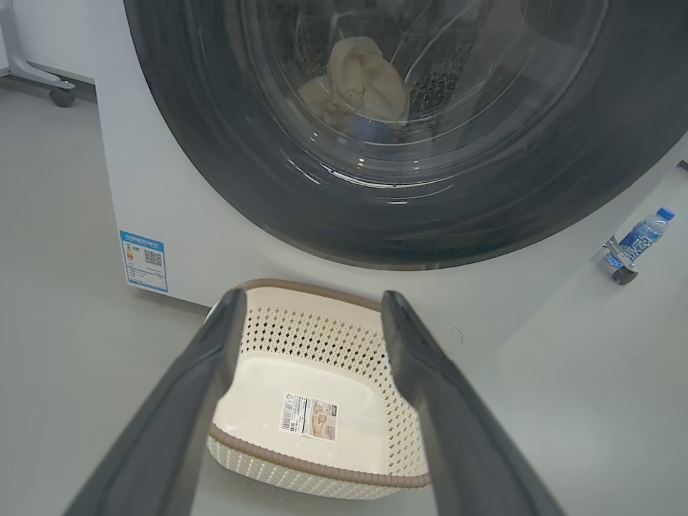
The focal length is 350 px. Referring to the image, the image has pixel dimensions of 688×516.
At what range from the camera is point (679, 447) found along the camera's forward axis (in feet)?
2.15

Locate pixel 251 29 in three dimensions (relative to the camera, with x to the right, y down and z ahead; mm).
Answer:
(-86, -215, 310)

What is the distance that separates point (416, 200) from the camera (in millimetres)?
372

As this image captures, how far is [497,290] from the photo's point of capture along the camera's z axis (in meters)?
0.46

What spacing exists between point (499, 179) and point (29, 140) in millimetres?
1048

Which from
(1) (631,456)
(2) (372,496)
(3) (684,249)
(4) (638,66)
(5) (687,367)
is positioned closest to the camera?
(4) (638,66)

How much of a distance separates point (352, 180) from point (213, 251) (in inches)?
8.55

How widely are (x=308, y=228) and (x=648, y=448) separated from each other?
2.377 ft

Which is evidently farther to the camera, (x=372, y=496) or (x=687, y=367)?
(x=687, y=367)

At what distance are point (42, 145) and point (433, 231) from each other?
0.95 m

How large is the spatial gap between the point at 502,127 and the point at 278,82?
0.23 m

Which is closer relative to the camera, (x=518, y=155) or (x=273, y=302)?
(x=518, y=155)

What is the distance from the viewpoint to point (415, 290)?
476 mm

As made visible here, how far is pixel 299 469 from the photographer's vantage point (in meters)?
0.31

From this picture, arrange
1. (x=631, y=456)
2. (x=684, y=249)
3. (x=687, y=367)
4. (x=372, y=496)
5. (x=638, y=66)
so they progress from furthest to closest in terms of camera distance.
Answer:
(x=684, y=249) > (x=687, y=367) > (x=631, y=456) > (x=372, y=496) > (x=638, y=66)

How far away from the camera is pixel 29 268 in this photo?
0.53 m

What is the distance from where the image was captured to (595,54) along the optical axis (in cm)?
28.9

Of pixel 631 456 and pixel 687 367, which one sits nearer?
pixel 631 456

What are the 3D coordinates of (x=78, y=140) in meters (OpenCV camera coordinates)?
(-0.686, -0.304, 0.821)

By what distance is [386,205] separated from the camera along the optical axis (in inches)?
14.76

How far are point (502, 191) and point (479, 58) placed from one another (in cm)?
13.5

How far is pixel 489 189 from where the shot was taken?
1.165 feet

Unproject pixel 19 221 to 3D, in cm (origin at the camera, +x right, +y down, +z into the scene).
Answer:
(-61.1, -6.8, 58.8)
